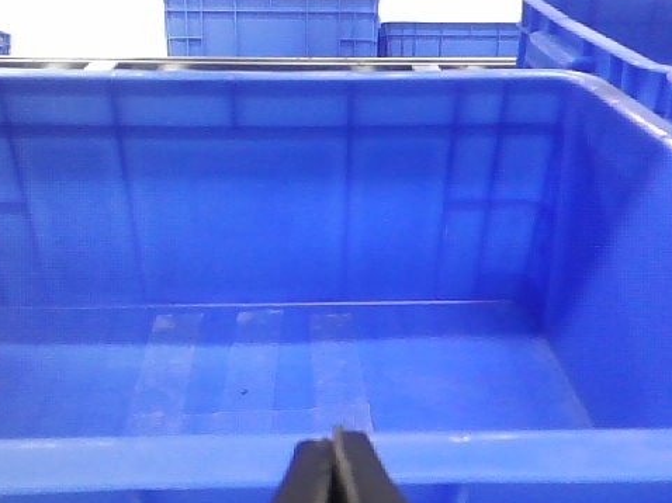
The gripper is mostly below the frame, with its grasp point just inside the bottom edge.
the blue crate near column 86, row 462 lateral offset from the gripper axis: left 5.2 cm
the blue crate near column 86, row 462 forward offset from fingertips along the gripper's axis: 2.8 cm
